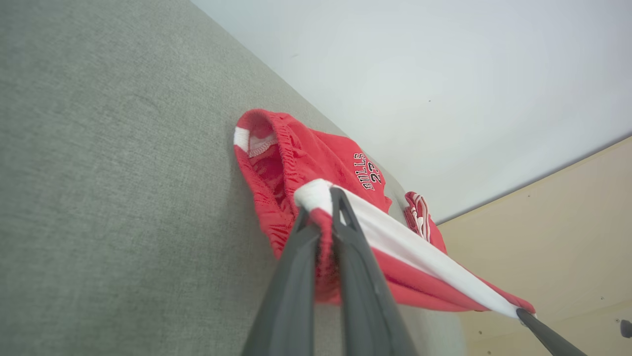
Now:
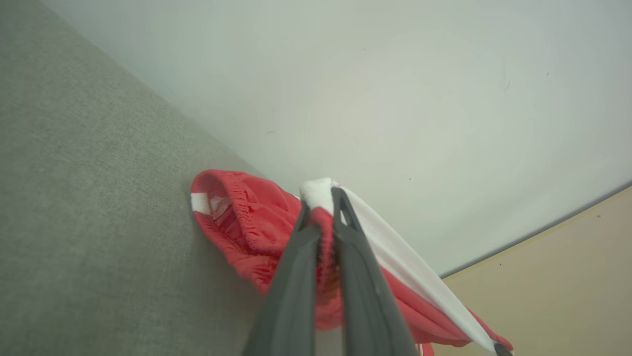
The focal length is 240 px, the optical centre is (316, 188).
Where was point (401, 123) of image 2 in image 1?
[413, 17]
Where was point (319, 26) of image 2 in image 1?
out of view
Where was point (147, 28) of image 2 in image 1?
out of view
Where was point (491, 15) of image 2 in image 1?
out of view
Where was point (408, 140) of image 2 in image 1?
[422, 35]
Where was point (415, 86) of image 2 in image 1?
out of view
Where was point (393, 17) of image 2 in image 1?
out of view
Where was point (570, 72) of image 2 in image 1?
out of view
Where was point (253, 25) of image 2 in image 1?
out of view
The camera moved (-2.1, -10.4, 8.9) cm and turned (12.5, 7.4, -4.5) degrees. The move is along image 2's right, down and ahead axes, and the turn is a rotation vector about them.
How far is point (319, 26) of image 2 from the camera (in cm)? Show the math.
Same point in image 1: out of view, so can't triangulate
Depth ≈ 39.2 cm
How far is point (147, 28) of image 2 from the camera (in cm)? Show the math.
Same point in image 1: out of view, so can't triangulate
Depth ≈ 34.4 cm
